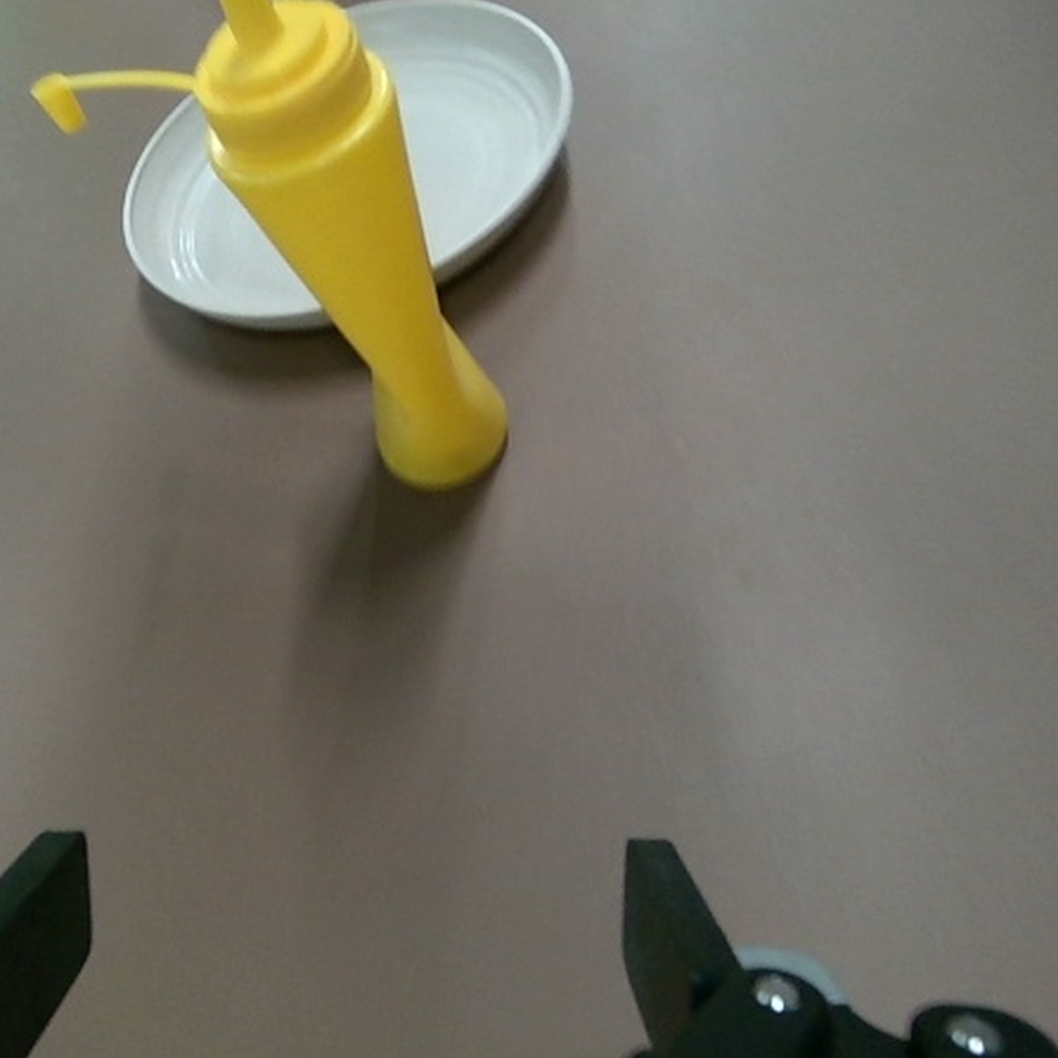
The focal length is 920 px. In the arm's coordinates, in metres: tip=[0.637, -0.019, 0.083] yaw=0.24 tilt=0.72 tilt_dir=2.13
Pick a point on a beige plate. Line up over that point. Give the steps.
Beige plate: pixel (465, 117)
Spot straight below the gripper: (468, 925)
Gap right in the image ≈ 0.011 m
Gap up in the image ≈ 0.324 m
Image right, in the arm's axes = (cos(yaw), sin(yaw)) = (cos(0.24), sin(0.24)) = (0.971, 0.238)
Image up, in the arm's axes = (-sin(yaw), cos(yaw)) = (-0.238, 0.971)
Move = gap right × image right + gap up × image up = 0.011 × (0.971, 0.238) + 0.324 × (-0.238, 0.971) = (-0.066, 0.317) m
Goal = tip + move = (0.637, -0.019) + (-0.066, 0.317) = (0.571, 0.298) m
Distance to move = √((-0.066)² + 0.317²) = 0.324 m
Lined up before moving (within 0.02 m)? 0.324 ≥ 0.02, so no
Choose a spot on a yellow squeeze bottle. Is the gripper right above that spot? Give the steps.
Yellow squeeze bottle: pixel (363, 259)
Spot straight below the gripper: (468, 925)
Gap right in the image ≈ 0.003 m
Gap up in the image ≈ 0.131 m
Image right, in the arm's axes = (cos(yaw), sin(yaw)) = (cos(0.24), sin(0.24)) = (0.971, 0.238)
Image up, in the arm's axes = (-sin(yaw), cos(yaw)) = (-0.238, 0.971)
Move = gap right × image right + gap up × image up = 0.003 × (0.971, 0.238) + 0.131 × (-0.238, 0.971) = (-0.028, 0.128) m
Goal = tip + move = (0.637, -0.019) + (-0.028, 0.128) = (0.609, 0.109) m
Distance to move = √((-0.028)² + 0.128²) = 0.131 m
Lined up (within 0.02 m)? 0.131 ≥ 0.02, so no
